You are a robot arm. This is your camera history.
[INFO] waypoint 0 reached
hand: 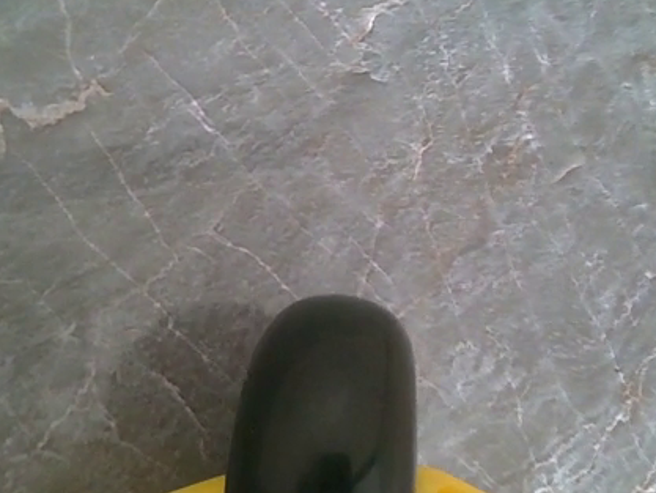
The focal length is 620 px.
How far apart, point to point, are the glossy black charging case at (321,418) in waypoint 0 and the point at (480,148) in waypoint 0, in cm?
8.2cm
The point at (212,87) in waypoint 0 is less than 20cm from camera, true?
Yep
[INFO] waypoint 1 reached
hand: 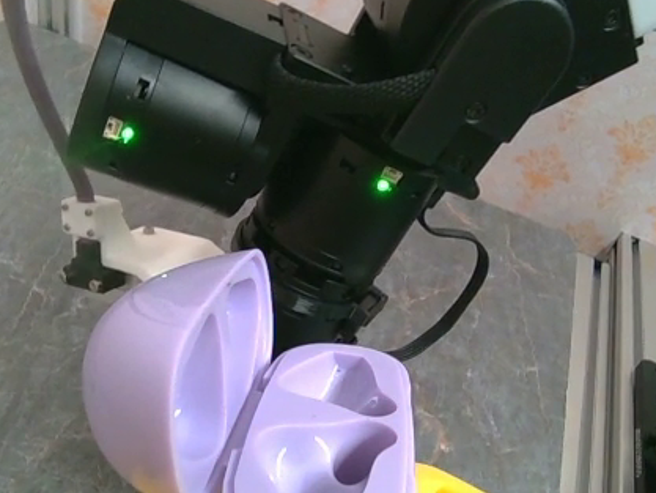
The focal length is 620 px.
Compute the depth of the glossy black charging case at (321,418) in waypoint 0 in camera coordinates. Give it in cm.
6.4cm
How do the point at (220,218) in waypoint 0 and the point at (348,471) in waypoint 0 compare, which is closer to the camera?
The point at (348,471) in waypoint 0
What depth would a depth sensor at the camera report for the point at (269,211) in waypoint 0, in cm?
10.5cm
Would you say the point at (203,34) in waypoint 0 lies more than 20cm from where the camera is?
Nope
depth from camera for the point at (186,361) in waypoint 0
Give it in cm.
9.5cm
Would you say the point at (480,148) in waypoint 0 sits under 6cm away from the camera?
Nope
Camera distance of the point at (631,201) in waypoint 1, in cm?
65.5cm
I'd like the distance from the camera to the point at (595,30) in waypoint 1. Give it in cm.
18.2cm
